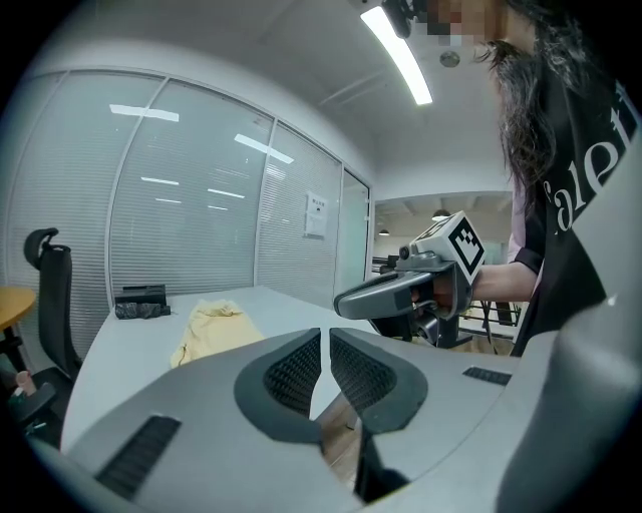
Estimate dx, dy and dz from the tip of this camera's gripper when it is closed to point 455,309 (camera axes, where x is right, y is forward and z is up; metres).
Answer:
(0.127, 0.009, 0.000)

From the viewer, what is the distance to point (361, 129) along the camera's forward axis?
231.1 cm

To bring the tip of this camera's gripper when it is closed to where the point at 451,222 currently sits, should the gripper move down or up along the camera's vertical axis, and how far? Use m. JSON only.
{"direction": "up", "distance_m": 0.090}

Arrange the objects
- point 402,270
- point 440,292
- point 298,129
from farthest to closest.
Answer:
point 298,129, point 402,270, point 440,292

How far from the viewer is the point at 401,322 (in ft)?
0.587

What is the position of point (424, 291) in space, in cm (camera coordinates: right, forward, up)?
(11.2, 14.4, -3.8)

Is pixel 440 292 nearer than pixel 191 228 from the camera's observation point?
Yes

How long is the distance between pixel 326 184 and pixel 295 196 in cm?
53.6

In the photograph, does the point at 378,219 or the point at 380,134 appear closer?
the point at 380,134

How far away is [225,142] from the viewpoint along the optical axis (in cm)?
90.9

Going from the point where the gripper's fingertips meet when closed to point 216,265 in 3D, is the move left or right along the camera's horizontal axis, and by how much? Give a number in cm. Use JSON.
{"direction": "left", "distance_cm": 78.0}

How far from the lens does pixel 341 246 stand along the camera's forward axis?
2080mm

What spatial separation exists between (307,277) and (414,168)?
2.523m

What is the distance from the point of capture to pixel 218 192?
94.4cm

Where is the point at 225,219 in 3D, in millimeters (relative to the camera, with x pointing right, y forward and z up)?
(-719, 1008, 273)

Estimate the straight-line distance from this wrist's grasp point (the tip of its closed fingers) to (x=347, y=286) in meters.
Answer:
2.235

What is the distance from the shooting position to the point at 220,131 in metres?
0.857

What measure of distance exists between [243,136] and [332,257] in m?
1.603

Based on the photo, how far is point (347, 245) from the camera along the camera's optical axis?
219.2cm

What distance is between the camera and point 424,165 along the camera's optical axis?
6.681 feet

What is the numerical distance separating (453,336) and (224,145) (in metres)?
1.538

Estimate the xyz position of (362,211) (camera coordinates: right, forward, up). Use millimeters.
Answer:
(710, 2521, 771)

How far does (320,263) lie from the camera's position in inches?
70.11

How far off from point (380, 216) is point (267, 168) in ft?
12.283

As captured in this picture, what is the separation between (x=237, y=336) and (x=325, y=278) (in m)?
1.447

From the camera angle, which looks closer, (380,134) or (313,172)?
(313,172)

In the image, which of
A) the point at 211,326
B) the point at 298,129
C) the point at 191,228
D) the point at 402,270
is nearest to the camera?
the point at 402,270
